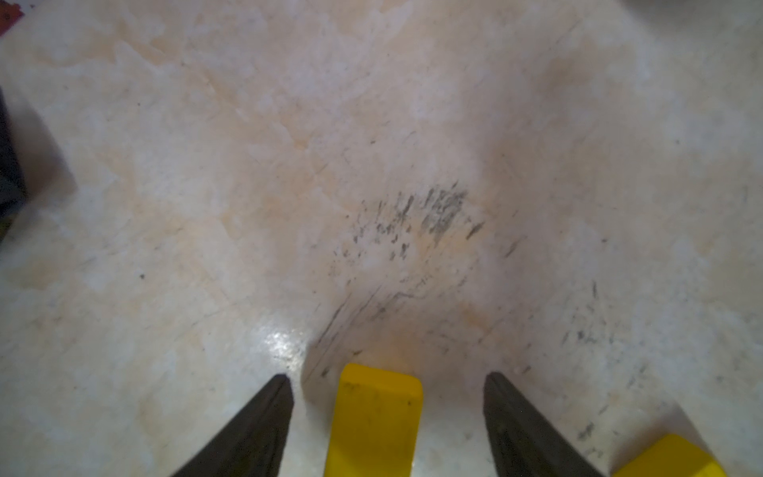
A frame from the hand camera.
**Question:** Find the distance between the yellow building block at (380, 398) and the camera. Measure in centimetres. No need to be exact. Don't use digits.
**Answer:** nine centimetres

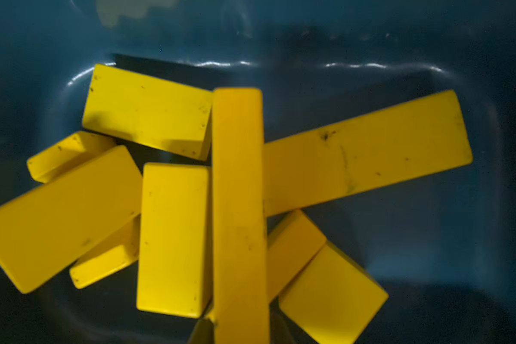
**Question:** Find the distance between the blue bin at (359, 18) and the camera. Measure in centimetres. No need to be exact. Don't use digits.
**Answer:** eleven centimetres

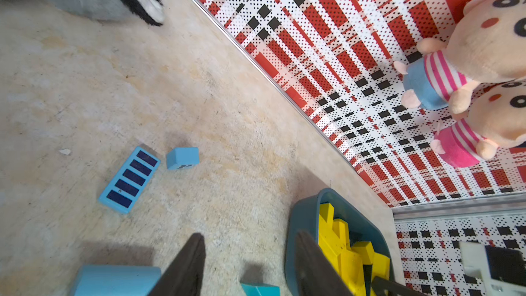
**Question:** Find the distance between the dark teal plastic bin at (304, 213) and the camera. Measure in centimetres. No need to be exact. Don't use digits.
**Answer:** thirty-two centimetres

